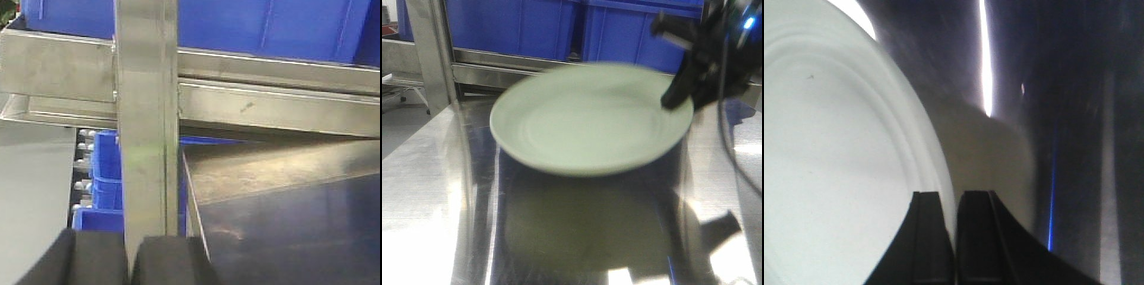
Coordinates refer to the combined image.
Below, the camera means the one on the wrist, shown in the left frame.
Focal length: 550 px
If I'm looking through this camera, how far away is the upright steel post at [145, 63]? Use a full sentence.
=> By my estimate, the upright steel post at [145, 63] is 565 millimetres from the camera.
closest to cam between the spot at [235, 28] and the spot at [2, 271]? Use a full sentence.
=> For the spot at [235, 28] versus the spot at [2, 271], closer to the camera is the spot at [235, 28].
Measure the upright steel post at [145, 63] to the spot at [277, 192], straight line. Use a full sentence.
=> Between the upright steel post at [145, 63] and the spot at [277, 192], the distance is 183 millimetres.
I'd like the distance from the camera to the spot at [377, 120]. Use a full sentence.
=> Measured from the camera, the spot at [377, 120] is 651 millimetres away.
